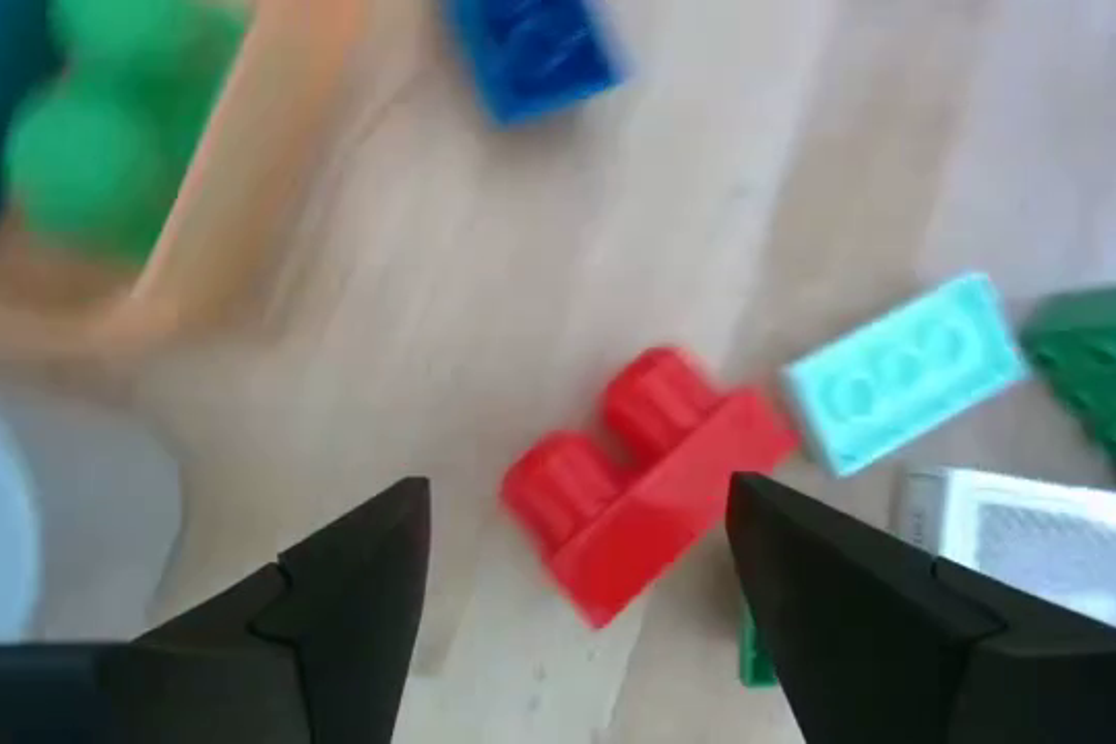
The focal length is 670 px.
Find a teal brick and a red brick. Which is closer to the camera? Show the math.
Teal brick: at (902, 373), depth ≈ 17.6 cm
Red brick: at (643, 480), depth ≈ 14.2 cm
Comparison: 14.2 < 17.6
Answer: red brick
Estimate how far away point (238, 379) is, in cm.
16.1
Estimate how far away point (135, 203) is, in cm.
13.1
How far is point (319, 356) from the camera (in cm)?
16.4
